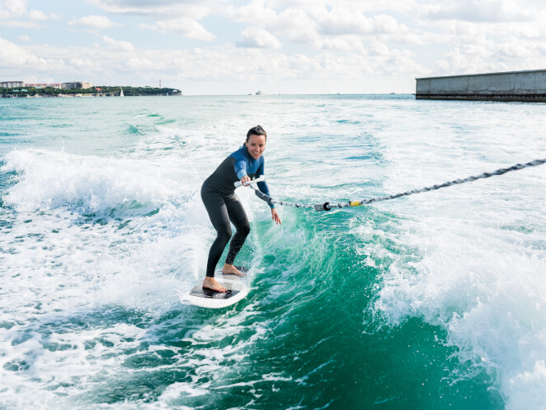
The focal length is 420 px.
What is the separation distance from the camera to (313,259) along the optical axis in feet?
22.9

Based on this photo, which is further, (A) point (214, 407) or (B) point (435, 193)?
(B) point (435, 193)

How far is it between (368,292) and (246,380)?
2.20 meters

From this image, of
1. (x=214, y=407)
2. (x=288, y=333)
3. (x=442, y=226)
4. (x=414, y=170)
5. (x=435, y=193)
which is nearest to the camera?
(x=214, y=407)

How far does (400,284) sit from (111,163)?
12.9m

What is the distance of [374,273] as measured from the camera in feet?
19.9

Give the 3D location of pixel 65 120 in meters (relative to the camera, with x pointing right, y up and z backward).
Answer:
(-21.60, 8.72, -43.13)

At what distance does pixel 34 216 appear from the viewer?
34.5ft

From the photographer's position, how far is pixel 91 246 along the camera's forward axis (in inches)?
329

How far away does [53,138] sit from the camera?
89.2 ft

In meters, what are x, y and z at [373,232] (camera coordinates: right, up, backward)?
(1.84, -0.50, -7.65)

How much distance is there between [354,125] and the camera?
28743 millimetres

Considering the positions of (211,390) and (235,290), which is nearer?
(211,390)

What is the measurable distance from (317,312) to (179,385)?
2.07 meters

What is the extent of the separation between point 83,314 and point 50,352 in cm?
90

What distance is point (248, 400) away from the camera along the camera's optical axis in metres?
3.97

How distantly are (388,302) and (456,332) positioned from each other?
2.98 feet

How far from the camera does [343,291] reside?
19.2 feet

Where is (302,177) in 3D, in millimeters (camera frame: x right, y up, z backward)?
(907, 845, -12843)

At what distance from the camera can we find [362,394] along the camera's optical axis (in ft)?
13.3

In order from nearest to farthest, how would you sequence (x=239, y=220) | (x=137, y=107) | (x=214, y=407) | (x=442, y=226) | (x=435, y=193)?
(x=214, y=407), (x=239, y=220), (x=442, y=226), (x=435, y=193), (x=137, y=107)

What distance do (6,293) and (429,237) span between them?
685cm

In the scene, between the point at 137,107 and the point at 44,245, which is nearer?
the point at 44,245
